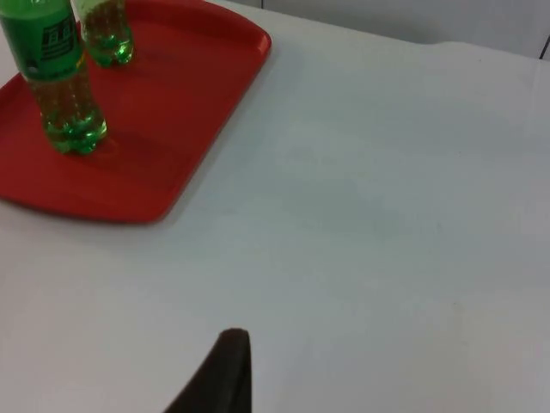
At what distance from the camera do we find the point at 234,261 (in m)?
0.47

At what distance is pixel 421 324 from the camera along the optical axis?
0.44 metres

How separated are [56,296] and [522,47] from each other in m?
0.64

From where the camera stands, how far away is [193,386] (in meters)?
0.09

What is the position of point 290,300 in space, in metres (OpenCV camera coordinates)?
(0.014, 0.068, 0.450)

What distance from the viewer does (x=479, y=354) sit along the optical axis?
0.42 metres

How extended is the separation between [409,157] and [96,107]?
335mm

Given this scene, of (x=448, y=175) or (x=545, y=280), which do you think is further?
(x=448, y=175)

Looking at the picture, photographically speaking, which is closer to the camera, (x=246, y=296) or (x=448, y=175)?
(x=246, y=296)

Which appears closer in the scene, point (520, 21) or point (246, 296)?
point (246, 296)

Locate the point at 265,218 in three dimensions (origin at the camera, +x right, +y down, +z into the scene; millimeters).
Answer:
(-8, -3, 509)

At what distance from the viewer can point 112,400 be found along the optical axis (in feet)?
1.27

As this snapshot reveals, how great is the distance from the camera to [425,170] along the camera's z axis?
55.9 cm

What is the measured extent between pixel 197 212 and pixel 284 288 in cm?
12.0

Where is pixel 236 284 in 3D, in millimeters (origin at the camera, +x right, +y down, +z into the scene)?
(-33, 55, 459)

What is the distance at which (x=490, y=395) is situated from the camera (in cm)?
40.2

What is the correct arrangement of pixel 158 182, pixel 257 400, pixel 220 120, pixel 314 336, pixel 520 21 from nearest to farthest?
1. pixel 257 400
2. pixel 314 336
3. pixel 158 182
4. pixel 220 120
5. pixel 520 21

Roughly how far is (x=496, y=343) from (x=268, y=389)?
0.19 metres

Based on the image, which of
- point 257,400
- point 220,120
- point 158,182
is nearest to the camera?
point 257,400

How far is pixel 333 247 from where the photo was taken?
0.49 meters

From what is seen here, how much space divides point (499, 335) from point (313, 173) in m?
0.23

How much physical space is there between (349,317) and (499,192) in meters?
0.22

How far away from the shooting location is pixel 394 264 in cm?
47.8
